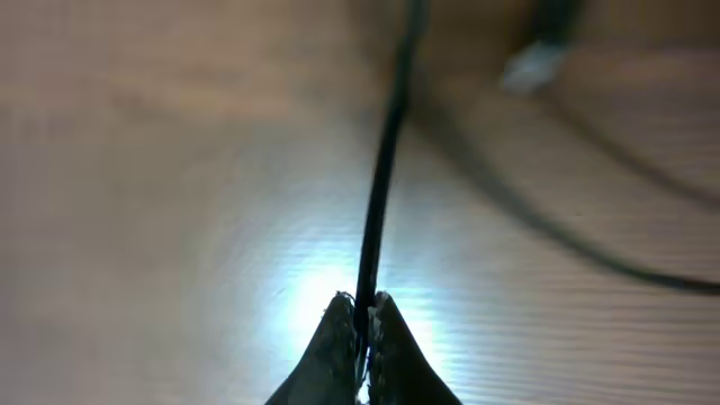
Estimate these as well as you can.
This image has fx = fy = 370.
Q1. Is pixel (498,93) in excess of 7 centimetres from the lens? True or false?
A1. True

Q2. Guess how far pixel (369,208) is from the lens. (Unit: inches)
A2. 6.5 inches

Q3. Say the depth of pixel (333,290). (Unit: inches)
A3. 6.8 inches

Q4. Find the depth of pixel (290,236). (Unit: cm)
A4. 17.2 centimetres

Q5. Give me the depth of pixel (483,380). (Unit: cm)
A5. 17.0 centimetres

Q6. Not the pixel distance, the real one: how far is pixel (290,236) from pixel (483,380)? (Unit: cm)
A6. 11.3 centimetres

